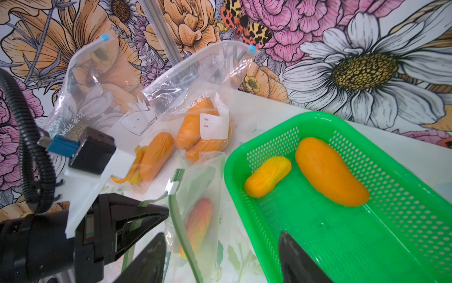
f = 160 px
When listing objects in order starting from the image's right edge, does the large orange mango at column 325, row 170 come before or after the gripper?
before

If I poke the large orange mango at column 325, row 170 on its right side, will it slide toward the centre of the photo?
yes

